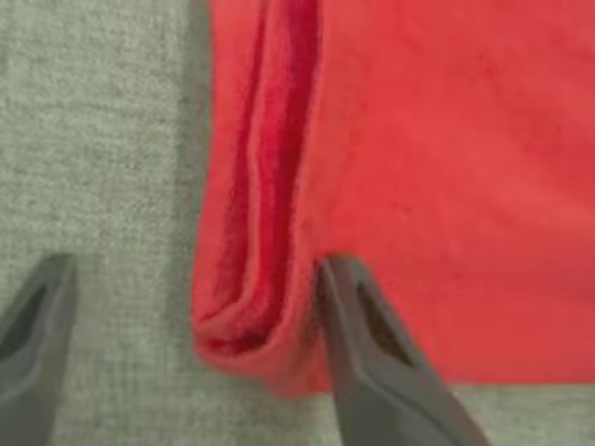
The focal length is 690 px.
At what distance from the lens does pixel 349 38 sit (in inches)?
4.39

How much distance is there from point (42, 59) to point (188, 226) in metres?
0.033

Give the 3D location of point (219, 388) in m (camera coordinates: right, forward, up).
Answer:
(-0.011, 0.097, -0.023)

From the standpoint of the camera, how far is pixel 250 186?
0.335ft

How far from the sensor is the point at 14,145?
91 mm

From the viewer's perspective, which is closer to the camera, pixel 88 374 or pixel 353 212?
pixel 88 374

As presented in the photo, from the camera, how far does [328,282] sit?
0.317 feet

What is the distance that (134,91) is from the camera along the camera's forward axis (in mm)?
101

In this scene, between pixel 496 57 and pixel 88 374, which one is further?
pixel 496 57

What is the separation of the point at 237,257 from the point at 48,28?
0.147 feet

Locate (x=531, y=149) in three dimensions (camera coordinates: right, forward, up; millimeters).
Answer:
(41, 130, 13)

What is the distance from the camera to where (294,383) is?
0.332 feet

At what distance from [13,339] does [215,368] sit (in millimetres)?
29

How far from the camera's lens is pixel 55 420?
0.086 meters

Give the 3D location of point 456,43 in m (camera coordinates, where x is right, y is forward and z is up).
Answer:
(0.028, 0.126, 0.032)

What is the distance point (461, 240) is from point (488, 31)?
4.1cm

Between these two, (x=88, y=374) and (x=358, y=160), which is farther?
(x=358, y=160)

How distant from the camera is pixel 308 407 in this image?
0.335 ft

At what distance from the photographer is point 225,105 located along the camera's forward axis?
0.105 metres

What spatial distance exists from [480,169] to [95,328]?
0.231ft

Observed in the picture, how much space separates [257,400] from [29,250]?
3.9 cm
